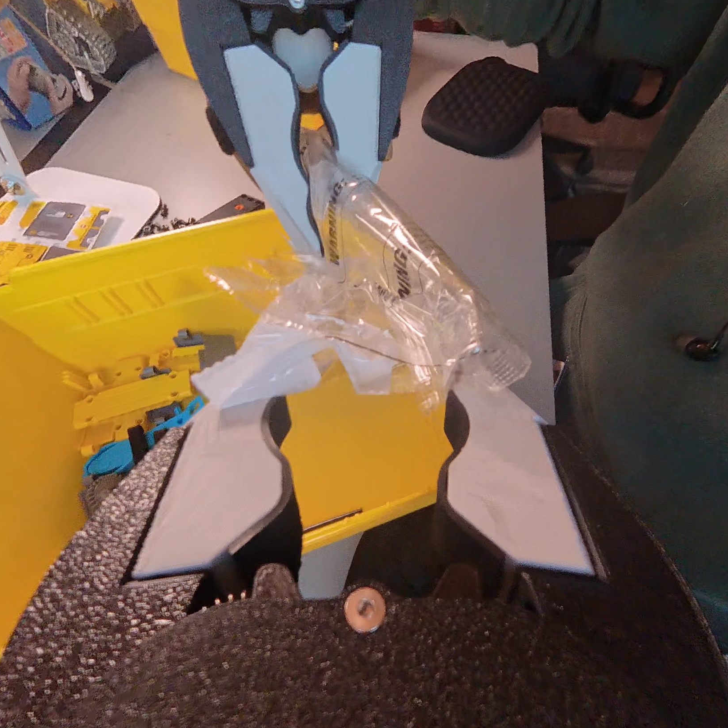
depth to the spot at (172, 531) = 0.066 m
3D dist the spot at (126, 462) to the spot at (254, 477) = 0.242 m
proximity winner the spot at (418, 256) vs the spot at (254, 477) = The spot at (254, 477)
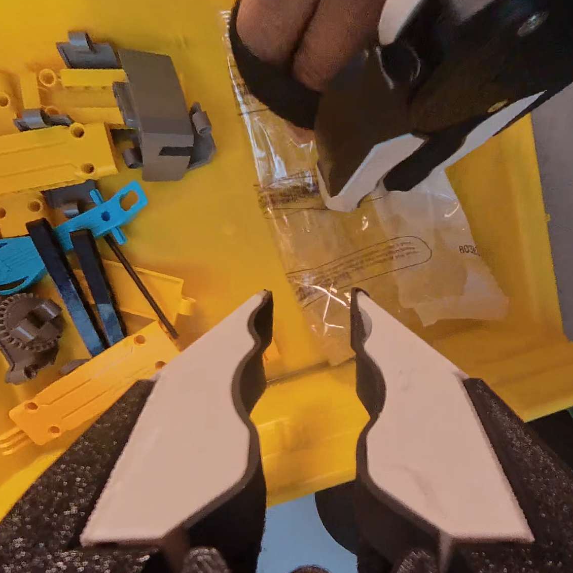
depth to the spot at (290, 468) = 0.144 m
3D dist the spot at (307, 66) to the spot at (224, 191) = 0.101 m
proximity winner the spot at (52, 517) vs the spot at (307, 66) = The spot at (52, 517)
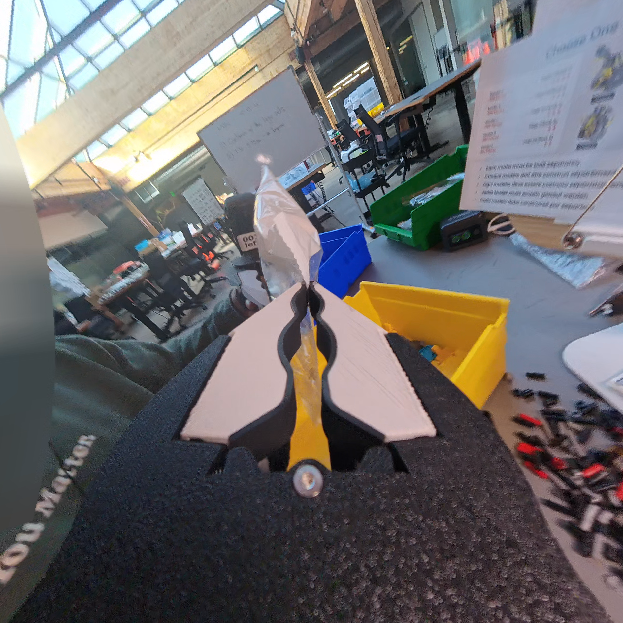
depth to the spot at (581, 445) = 0.231 m
3D dist the spot at (510, 335) to the spot at (581, 445) = 0.141 m
proximity winner the spot at (510, 335) vs the spot at (432, 139) = The spot at (510, 335)
